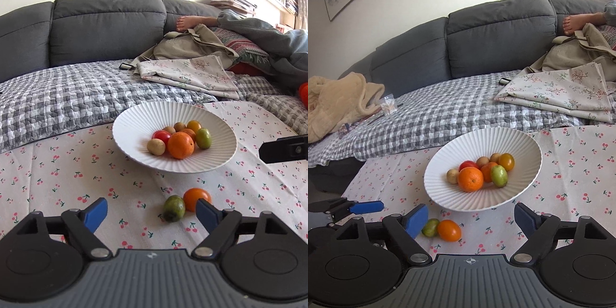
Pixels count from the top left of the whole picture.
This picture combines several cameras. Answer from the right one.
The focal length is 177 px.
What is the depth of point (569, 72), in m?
0.438
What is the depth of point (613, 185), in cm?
21.8
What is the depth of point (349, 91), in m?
0.906
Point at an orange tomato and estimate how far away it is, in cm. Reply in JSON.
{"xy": [449, 230], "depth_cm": 24.1}
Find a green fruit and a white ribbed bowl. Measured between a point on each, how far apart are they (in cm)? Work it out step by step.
Green fruit: at (498, 176), depth ~ 27.1 cm
White ribbed bowl: at (525, 147), depth ~ 31.6 cm
Difference in the image plane ~ 7.7 cm
Depth difference = 31.6 - 27.1 = 4.5 cm
Total distance = sqrt(difference in the image plane**2 + depth difference**2) = sqrt(7.7**2 + 4.5**2) = 8.9 cm
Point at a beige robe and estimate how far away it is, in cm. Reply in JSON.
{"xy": [331, 104], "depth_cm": 87.3}
